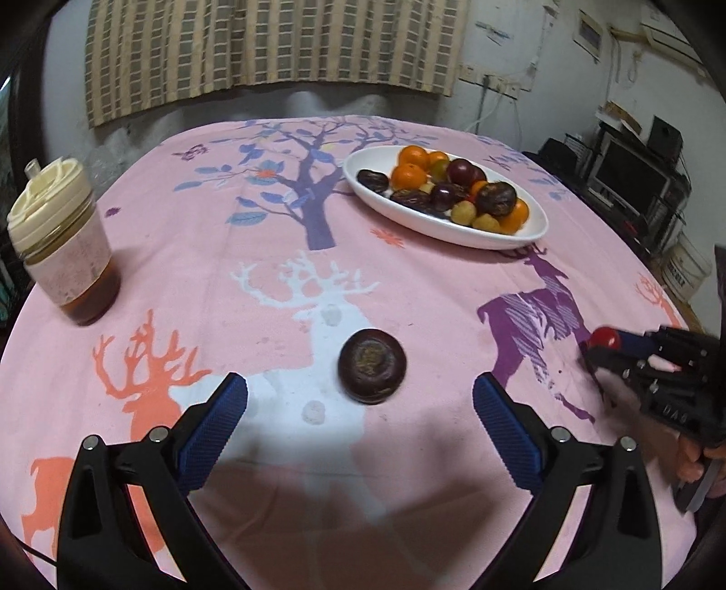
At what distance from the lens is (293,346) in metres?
0.17

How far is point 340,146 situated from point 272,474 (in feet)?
1.47

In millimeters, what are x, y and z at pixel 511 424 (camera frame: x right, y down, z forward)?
(49, 41, 74)

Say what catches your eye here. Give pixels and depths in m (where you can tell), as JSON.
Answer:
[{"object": "lidded cup", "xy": [63, 253]}, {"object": "dark purple fruit", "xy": [372, 372], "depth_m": 0.138}, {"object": "white oval plate", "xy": [453, 232], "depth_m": 0.218}]

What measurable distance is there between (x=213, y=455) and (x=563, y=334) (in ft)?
0.82

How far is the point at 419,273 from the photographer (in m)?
0.22

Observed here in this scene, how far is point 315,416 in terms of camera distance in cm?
13.6

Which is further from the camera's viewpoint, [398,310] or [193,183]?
[193,183]

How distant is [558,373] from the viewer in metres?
0.17

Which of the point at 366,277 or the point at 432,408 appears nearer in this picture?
the point at 432,408

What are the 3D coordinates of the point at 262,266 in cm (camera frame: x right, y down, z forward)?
(-7.5, -2.5, 20.7)

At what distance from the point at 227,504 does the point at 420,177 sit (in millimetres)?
334

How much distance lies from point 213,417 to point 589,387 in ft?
0.81

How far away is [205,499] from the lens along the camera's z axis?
0.09 m

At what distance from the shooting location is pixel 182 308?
16.9cm

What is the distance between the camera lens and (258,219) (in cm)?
25.3

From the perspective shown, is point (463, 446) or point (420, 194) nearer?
point (463, 446)

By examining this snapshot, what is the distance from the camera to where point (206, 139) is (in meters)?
0.41
